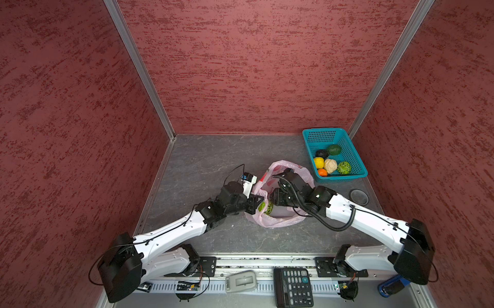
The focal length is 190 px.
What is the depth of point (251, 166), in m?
1.098
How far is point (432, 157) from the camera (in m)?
0.702
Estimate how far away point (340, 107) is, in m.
1.111
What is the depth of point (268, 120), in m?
1.178
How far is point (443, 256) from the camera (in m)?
0.656
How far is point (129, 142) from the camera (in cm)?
84.4
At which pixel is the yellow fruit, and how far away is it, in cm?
(319, 162), 102.8 cm
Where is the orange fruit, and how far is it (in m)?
(322, 171), 0.992 m
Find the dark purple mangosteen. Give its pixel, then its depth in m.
(321, 153), 1.083 m
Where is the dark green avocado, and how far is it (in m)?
(334, 149), 1.095 m
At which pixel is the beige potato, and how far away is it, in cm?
(331, 165), 101.7 cm
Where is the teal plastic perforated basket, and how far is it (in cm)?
(333, 154), 111.4 cm
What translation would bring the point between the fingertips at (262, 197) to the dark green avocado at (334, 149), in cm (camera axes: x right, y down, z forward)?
43.7, -20.6, 32.3
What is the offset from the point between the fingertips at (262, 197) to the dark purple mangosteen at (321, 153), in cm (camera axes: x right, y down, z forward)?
35.7, -18.3, 31.1
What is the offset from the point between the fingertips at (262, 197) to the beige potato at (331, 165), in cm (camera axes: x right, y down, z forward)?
38.5, -11.8, 24.5
